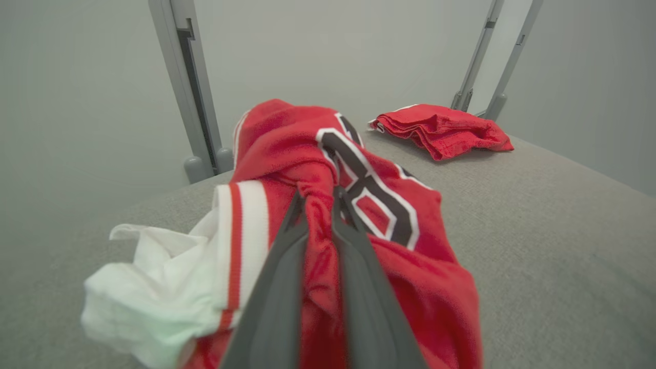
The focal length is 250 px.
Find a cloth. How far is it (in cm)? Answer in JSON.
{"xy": [445, 129], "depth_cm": 33.2}
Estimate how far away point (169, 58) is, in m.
0.43
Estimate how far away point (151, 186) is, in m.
0.52
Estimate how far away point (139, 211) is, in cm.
25.7
